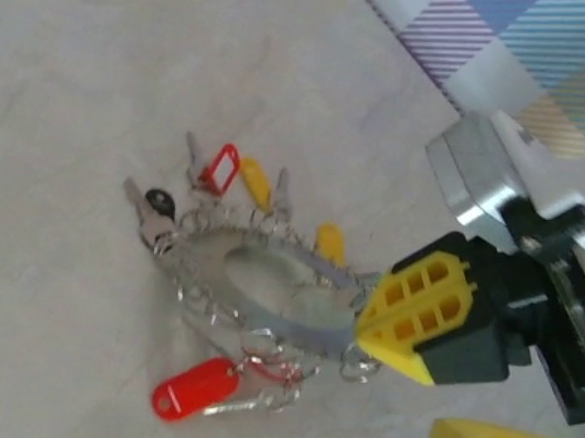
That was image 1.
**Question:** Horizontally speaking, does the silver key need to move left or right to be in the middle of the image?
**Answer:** Right.

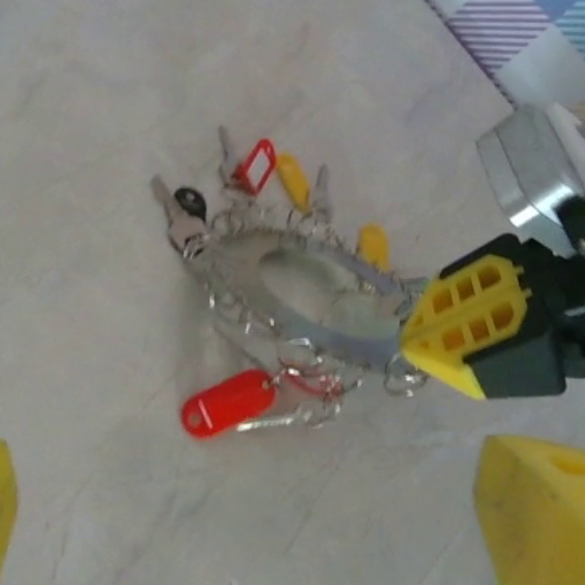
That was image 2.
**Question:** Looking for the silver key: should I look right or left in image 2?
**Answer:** Left.

